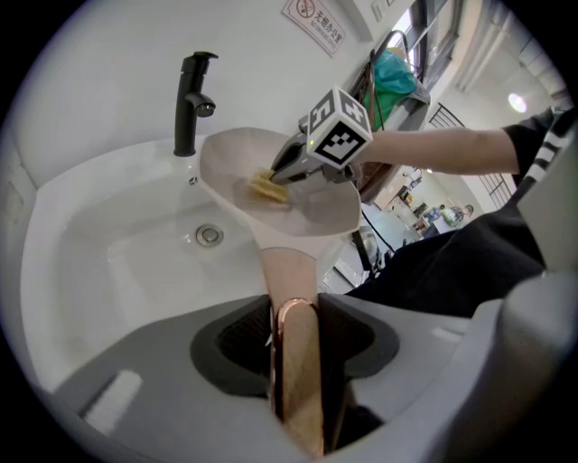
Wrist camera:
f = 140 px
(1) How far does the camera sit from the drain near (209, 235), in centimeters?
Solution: 29.0
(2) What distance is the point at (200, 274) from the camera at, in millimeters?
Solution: 237
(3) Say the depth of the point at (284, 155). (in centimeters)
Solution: 24.9
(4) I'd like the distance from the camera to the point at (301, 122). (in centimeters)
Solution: 17.8
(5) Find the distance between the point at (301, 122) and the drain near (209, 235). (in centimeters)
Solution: 29.3
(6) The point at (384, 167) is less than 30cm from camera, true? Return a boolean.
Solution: false
